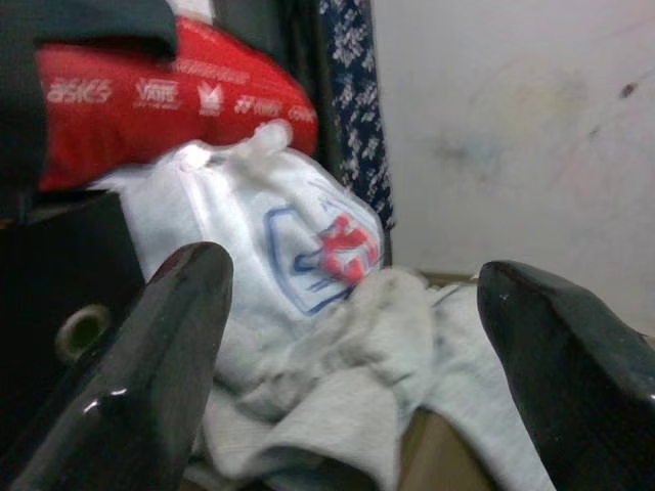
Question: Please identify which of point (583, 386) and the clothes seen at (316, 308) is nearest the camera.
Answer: Point (583, 386).

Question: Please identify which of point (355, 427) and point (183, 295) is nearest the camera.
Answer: Point (183, 295).

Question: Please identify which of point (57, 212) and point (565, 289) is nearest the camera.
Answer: Point (565, 289).

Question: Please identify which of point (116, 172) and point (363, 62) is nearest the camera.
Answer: Point (116, 172).

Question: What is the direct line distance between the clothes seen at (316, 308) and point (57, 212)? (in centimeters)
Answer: Around 21.8 centimetres.

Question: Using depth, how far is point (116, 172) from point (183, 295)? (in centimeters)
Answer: Around 32.4 centimetres.

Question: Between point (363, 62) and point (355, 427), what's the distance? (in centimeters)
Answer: Around 111.8 centimetres.

